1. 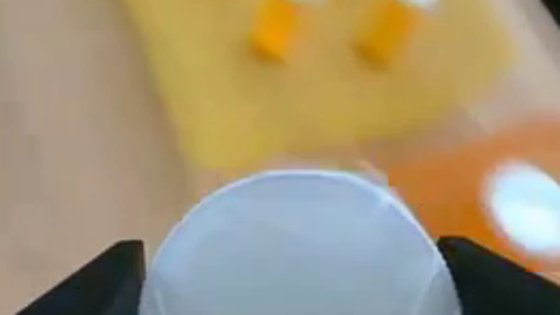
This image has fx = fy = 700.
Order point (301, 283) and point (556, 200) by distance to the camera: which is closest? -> Point (301, 283).
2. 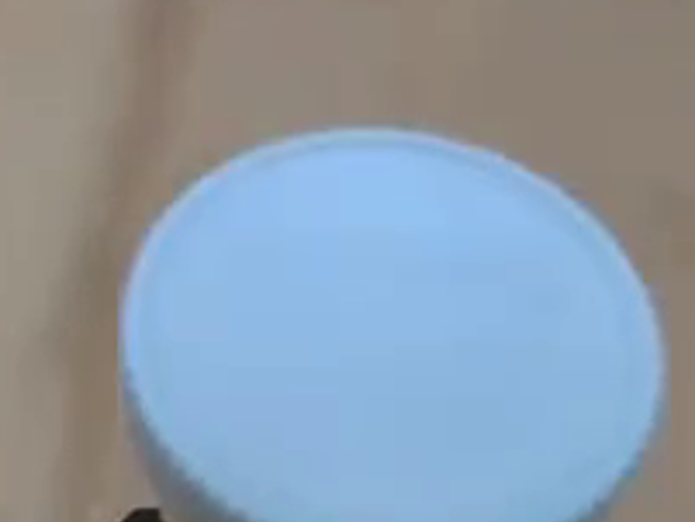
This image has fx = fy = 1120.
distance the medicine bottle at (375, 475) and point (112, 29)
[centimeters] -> 20.2cm.
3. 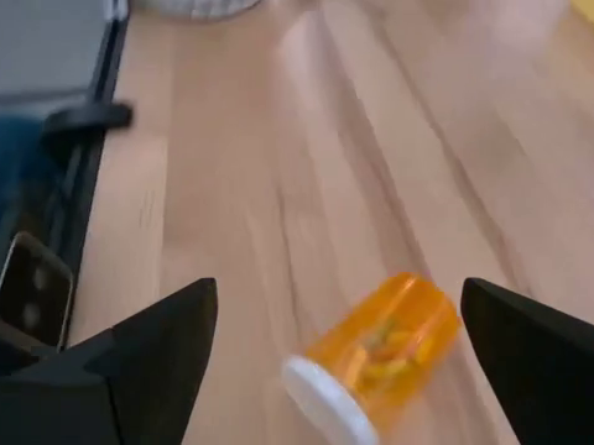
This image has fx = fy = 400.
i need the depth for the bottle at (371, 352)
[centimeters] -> 14.5cm.
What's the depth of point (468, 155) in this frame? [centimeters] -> 26.4cm.
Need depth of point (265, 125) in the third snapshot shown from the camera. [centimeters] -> 28.5cm.
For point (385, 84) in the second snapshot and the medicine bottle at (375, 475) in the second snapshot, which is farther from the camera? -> Point (385, 84) in the second snapshot.
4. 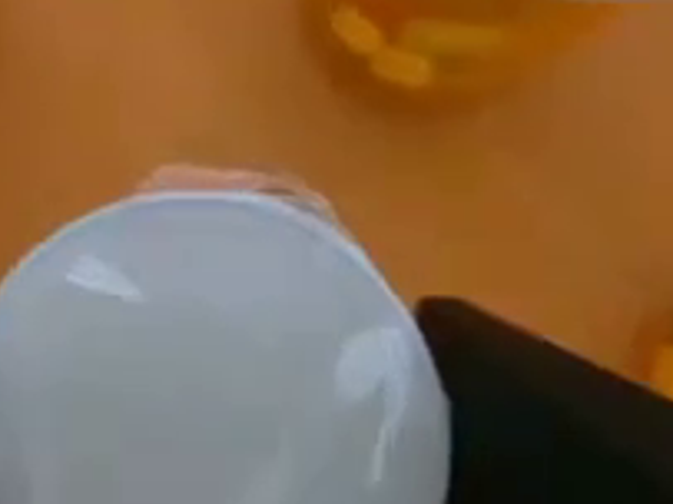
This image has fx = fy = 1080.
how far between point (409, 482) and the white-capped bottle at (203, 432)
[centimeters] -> 1.8cm.
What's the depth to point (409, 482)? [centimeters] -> 9.6cm.
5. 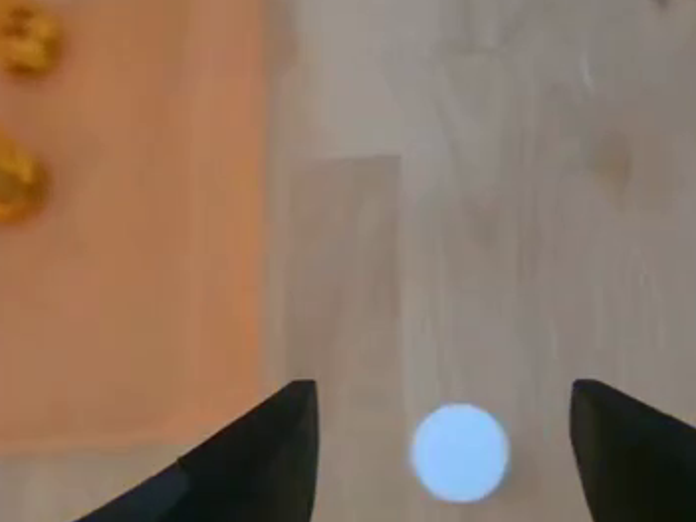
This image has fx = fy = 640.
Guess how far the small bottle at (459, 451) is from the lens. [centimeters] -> 16.9cm.
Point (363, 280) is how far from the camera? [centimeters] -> 25.9cm.
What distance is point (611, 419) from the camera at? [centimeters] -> 8.6cm.
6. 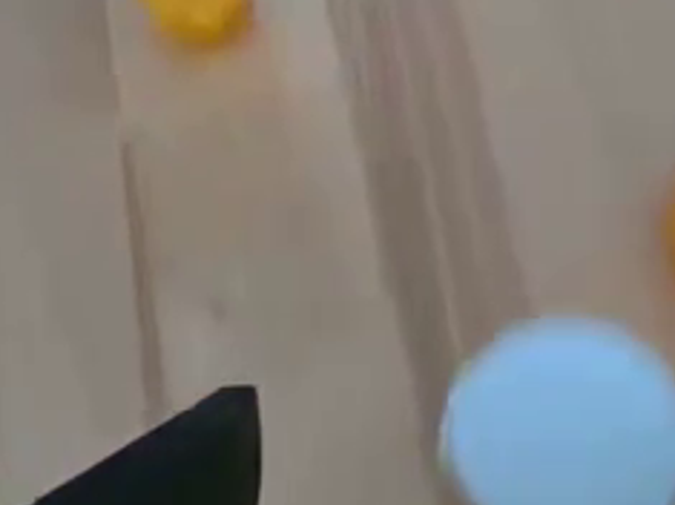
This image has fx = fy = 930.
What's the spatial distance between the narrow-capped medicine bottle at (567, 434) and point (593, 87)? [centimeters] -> 10.3cm.
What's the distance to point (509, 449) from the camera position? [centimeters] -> 10.0cm.
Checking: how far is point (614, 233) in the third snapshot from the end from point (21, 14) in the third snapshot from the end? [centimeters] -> 10.0cm.
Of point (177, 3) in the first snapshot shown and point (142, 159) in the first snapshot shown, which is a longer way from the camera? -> Point (177, 3) in the first snapshot shown.
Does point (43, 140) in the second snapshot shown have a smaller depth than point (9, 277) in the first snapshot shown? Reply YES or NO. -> YES.
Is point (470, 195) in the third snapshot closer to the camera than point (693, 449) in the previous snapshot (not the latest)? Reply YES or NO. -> NO.
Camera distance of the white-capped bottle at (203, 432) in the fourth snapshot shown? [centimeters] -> 9.3cm.
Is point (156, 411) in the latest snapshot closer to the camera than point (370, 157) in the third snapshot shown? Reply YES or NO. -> YES.
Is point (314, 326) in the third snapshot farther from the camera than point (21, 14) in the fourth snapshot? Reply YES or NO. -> YES.
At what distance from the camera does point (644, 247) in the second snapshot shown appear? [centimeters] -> 21.6cm.
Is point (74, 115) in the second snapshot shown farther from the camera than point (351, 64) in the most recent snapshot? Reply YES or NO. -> YES.
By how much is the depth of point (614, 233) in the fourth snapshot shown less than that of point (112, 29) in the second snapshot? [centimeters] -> 5.5cm.
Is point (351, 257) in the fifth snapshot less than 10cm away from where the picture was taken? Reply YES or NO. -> NO.
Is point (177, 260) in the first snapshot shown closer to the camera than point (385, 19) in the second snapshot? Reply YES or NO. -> YES.
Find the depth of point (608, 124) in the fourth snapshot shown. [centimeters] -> 18.5cm.
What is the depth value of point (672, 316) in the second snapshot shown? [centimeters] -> 20.6cm.
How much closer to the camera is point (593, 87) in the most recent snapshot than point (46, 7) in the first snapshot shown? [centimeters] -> 21.3cm.
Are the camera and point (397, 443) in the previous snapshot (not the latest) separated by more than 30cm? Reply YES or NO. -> NO.
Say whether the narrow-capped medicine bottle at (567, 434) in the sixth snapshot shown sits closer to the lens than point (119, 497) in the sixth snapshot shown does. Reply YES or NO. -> NO.
